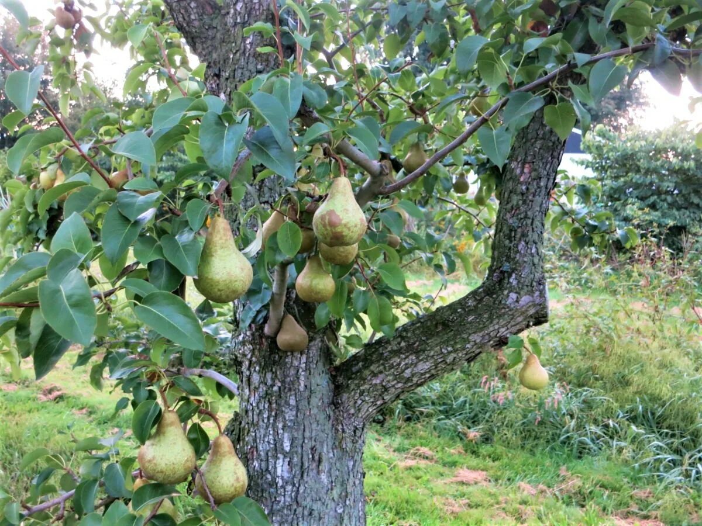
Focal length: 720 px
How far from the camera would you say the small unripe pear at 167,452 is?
96.0 centimeters
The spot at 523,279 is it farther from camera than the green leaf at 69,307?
Yes
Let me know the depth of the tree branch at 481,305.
131.1 centimeters
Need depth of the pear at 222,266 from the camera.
82.9 centimeters
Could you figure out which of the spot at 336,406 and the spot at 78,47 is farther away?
The spot at 78,47
